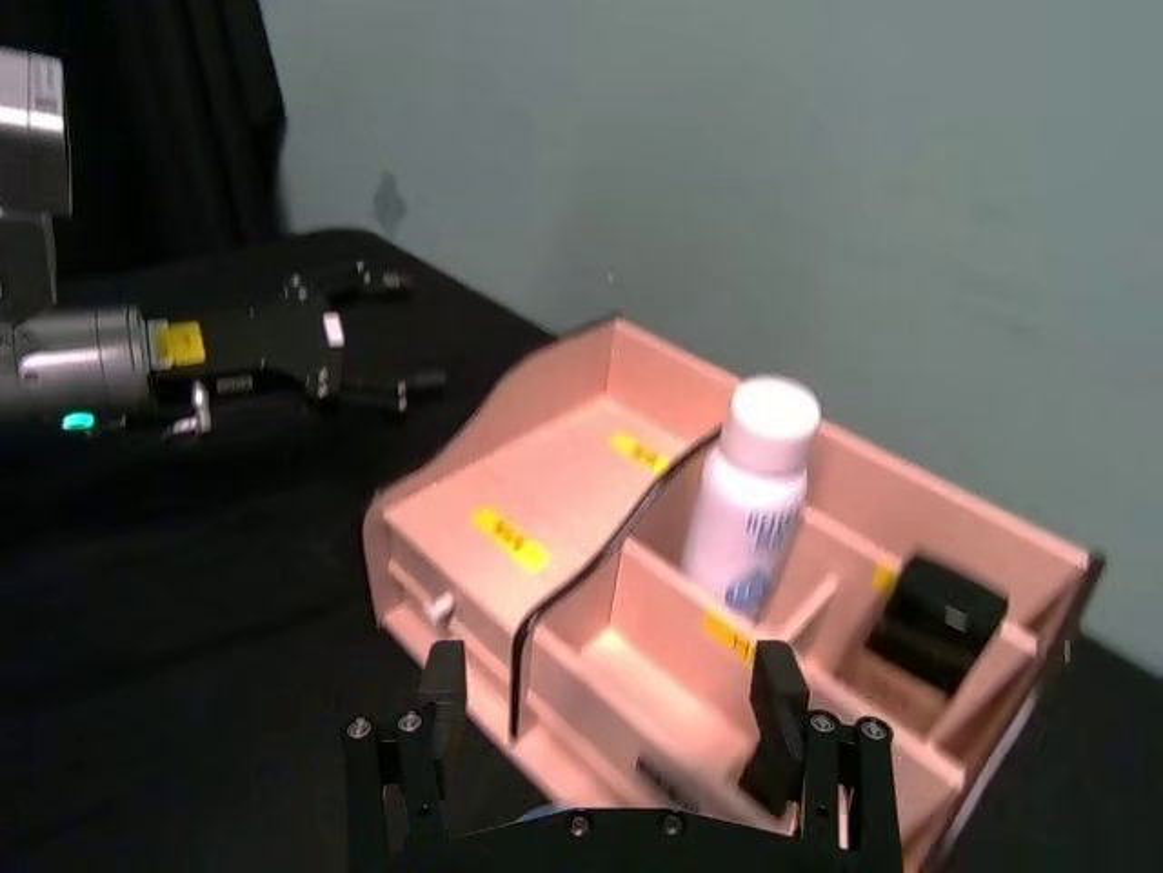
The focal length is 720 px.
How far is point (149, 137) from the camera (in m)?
0.855
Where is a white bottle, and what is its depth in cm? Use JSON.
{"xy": [749, 504], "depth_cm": 28.3}
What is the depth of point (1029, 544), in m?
0.309
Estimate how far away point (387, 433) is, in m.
0.552
